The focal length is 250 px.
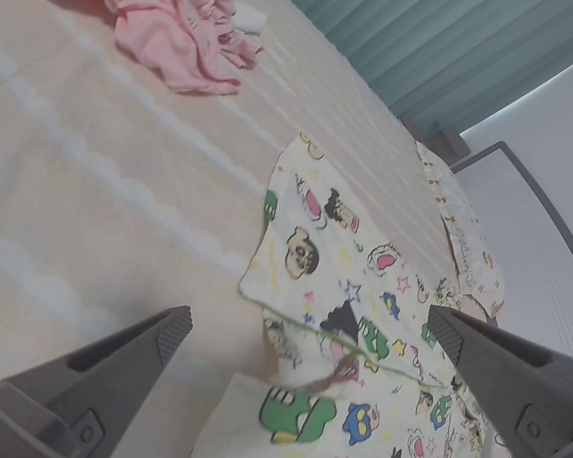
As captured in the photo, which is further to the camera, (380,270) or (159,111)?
(380,270)

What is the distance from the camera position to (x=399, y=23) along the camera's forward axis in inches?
36.91

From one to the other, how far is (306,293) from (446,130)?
5.644 ft

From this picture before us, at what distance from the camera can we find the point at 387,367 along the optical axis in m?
0.231

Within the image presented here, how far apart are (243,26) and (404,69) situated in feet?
4.130

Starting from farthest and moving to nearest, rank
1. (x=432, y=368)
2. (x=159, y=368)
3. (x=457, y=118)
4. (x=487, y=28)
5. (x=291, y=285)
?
(x=457, y=118) > (x=487, y=28) > (x=432, y=368) > (x=291, y=285) > (x=159, y=368)

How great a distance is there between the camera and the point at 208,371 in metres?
0.137

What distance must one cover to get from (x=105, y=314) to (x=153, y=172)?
96 millimetres

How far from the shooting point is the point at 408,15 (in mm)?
893

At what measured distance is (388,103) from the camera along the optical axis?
1343 mm

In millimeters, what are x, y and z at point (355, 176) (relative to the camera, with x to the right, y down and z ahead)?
(112, -84, 389)

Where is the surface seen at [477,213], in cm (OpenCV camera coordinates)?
(94.7, -4.6, 102.4)

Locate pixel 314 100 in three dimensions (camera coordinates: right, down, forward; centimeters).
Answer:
(5.0, -23.6, 41.4)

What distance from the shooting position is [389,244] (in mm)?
324

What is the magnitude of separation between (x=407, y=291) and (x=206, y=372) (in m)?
0.293

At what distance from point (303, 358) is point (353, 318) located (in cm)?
6.8

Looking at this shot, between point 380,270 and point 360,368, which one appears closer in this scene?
point 360,368

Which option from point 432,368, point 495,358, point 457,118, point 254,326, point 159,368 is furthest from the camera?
point 457,118

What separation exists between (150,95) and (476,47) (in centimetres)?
167.2

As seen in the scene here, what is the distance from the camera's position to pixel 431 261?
50.5 cm

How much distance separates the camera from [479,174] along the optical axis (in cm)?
110.5

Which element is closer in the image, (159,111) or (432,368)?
(159,111)

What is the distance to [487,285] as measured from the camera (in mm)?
647
